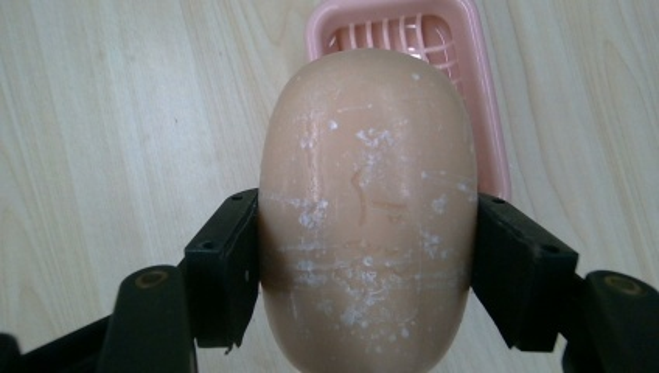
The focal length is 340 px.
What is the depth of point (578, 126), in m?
0.193
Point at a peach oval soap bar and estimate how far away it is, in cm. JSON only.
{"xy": [367, 193], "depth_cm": 6.7}
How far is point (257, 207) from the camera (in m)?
0.082
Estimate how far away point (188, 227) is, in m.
0.188
